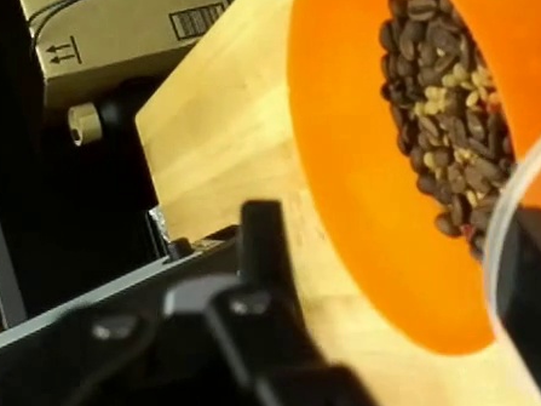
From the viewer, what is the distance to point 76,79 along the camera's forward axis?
44.75 inches

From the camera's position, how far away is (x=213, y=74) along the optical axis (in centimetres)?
51.6

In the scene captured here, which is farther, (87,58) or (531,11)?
(87,58)

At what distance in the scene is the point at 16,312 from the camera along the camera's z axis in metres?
1.016

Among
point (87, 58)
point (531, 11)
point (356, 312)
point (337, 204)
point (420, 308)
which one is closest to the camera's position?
point (531, 11)

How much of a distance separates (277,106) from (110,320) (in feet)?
1.058

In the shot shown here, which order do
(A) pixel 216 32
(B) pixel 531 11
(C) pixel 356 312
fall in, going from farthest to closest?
1. (A) pixel 216 32
2. (C) pixel 356 312
3. (B) pixel 531 11

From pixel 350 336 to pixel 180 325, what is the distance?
31.0 cm

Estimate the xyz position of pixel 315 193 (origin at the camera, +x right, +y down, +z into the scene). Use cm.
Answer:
(1.4, -0.3, 28.5)

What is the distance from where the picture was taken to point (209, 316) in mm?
121

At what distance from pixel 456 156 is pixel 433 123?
0.046 ft

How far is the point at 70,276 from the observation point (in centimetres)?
123.9

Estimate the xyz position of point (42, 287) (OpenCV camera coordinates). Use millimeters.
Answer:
(-290, 108, 1127)

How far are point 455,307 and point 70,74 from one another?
93.7 centimetres

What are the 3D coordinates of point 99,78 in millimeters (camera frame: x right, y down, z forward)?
(-226, -165, 1158)

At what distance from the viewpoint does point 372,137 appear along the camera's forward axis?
0.292 meters

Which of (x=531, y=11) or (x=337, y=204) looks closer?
(x=531, y=11)

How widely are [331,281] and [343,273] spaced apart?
0.061 feet

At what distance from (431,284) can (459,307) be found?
0.013 m

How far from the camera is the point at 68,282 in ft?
4.017

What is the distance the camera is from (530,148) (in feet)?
0.631

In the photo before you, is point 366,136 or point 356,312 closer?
point 366,136

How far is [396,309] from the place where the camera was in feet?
0.857
